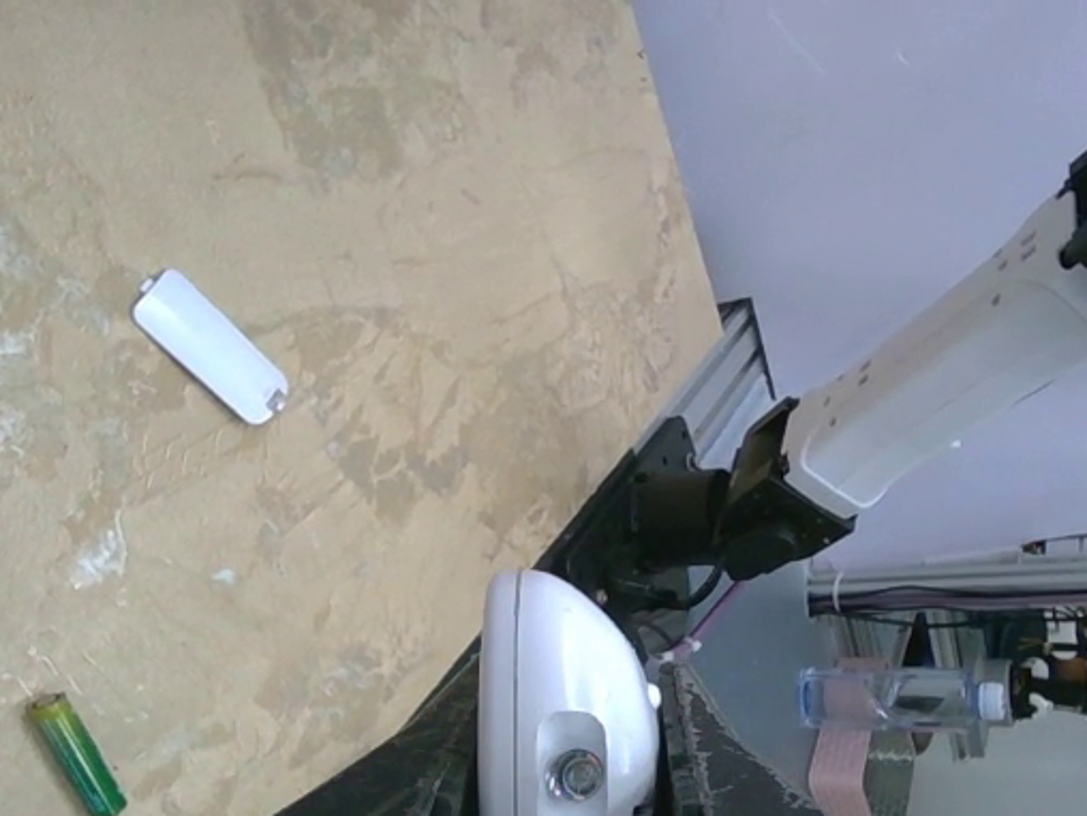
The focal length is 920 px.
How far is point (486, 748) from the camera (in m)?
0.094
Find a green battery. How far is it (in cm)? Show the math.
Position in the image: (48, 712)
Edge pixels: (41, 698), (115, 813)
Apparent size = sqrt((115 - 41)^2 + (813 - 698)^2) = 137 px
Actual size: about 4.4 cm
Distance = focal length * actual size / apparent size = 920 * 4.4 / 137 = 29.5 cm
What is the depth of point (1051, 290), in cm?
38.4
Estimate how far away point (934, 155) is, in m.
0.710
